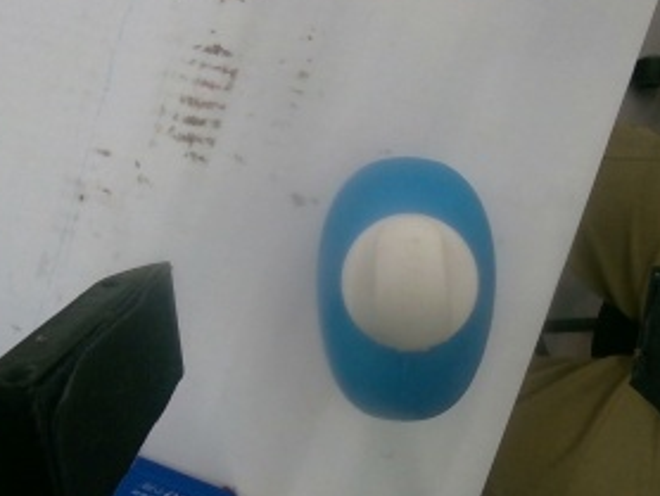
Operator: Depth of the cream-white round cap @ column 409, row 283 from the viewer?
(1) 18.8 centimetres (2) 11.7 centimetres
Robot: 2
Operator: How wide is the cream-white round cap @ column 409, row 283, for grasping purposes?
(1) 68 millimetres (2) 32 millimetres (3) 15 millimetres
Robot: 2
